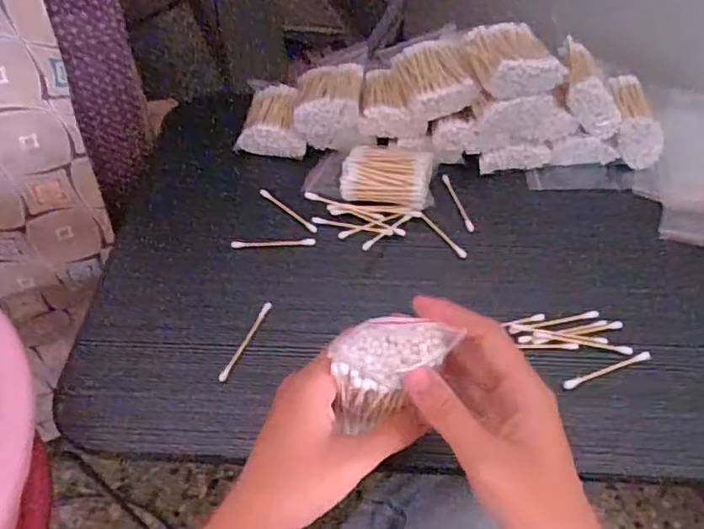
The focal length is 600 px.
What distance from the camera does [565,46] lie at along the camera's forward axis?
0.536m

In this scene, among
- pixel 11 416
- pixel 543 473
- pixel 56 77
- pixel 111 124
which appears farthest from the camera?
pixel 111 124

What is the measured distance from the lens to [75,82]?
1.577 ft

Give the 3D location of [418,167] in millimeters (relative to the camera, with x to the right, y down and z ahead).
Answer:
(56, -82, 506)

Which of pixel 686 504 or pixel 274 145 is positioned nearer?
pixel 274 145

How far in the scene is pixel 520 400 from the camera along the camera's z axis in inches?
11.52

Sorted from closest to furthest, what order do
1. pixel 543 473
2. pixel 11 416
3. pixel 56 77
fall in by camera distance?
1. pixel 543 473
2. pixel 11 416
3. pixel 56 77

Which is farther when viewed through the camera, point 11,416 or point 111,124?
point 111,124

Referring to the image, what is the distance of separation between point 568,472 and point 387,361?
100 millimetres

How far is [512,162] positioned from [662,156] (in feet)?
0.468

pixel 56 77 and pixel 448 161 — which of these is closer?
pixel 56 77

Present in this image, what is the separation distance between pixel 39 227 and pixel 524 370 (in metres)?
0.465

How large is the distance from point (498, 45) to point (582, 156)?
136 mm

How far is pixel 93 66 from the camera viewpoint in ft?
1.586

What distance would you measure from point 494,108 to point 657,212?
0.165 m

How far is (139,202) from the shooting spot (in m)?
0.553

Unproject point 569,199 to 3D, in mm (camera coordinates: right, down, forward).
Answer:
(196, -59, 539)

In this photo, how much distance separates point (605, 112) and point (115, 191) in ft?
1.441

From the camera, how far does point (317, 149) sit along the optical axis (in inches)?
22.20

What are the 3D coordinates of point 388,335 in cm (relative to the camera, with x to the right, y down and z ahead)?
(2.0, 3.8, 32.3)

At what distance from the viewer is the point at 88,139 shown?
512 millimetres

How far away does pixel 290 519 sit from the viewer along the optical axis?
0.984 feet

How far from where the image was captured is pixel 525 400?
0.292 meters
